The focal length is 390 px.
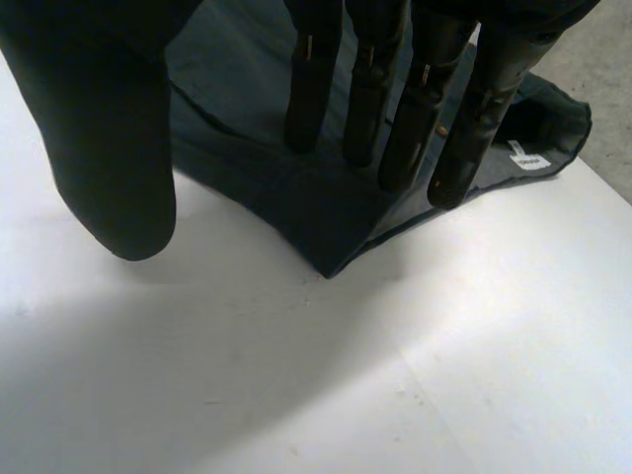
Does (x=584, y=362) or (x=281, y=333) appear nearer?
(x=281, y=333)

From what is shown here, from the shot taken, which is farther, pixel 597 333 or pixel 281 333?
pixel 597 333

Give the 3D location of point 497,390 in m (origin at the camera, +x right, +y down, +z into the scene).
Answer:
(0.110, 0.093, 0.229)

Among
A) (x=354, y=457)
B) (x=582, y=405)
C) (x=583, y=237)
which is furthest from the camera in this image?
(x=583, y=237)

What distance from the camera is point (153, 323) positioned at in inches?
6.95

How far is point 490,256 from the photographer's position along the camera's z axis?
0.294 meters

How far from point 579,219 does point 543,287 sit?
0.444ft

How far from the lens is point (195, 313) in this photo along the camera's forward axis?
18.6cm

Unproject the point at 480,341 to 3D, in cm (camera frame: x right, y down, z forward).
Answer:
(10.6, 6.8, 24.4)

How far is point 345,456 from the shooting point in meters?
0.177

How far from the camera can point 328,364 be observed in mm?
198

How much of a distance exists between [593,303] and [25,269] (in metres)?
0.386

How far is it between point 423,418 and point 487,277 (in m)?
0.121

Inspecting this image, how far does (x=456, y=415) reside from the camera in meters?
0.210

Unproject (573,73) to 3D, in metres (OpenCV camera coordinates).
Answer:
(0.364, -0.224, 0.537)

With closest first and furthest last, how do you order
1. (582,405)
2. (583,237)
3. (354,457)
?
(354,457)
(582,405)
(583,237)

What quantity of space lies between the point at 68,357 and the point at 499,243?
0.957ft

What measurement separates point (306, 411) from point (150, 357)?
7.5cm

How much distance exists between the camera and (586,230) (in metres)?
0.376

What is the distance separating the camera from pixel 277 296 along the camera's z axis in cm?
20.7

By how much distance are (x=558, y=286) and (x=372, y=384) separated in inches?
7.79

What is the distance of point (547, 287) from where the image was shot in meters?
0.299

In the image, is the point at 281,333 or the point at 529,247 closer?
the point at 281,333
